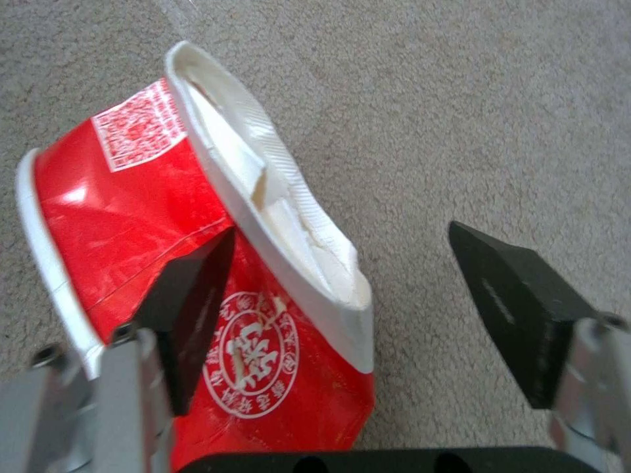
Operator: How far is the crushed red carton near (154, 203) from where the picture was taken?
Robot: The camera is 0.130 meters from the crushed red carton near (154, 203).
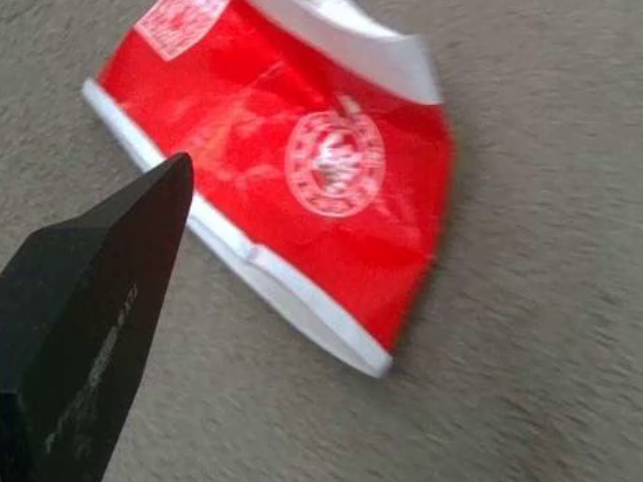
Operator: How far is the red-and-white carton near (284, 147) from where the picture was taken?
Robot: The camera is 0.273 meters from the red-and-white carton near (284, 147).
